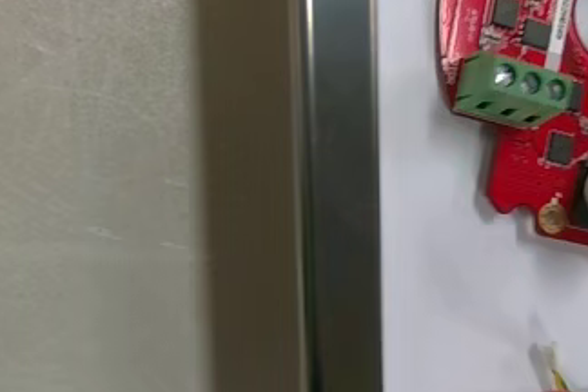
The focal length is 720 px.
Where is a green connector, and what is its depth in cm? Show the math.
Position in the image: (487, 86)
Edge pixels: (459, 78), (569, 109)
Apparent size = √((569 − 459)² + (109 − 78)²) = 114 px
Real size ≈ 2.1 cm
Distance = focal length × real size / apparent size = 720 × 2.1 / 114 = 13.3 cm
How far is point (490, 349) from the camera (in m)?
0.149
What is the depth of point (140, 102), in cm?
11.1
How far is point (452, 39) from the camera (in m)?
0.133
